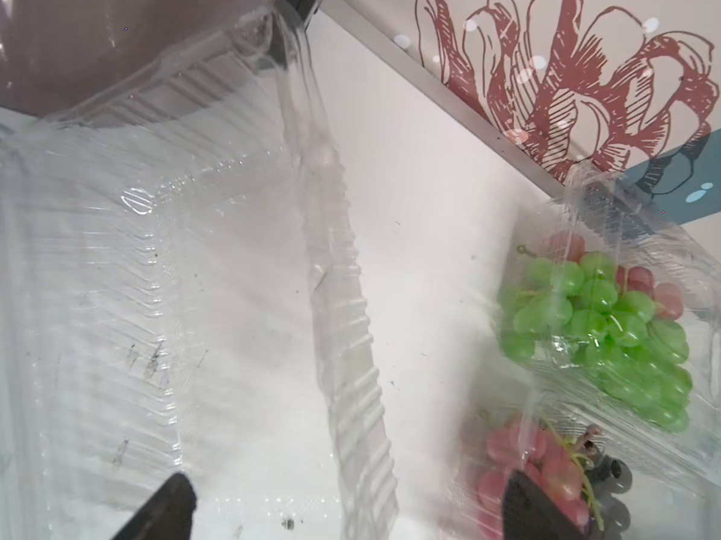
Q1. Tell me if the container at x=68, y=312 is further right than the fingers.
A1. No

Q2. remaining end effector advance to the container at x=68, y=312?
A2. In the gripper's forward direction, the gap from the tips to the container at x=68, y=312 measures 3.2 inches.

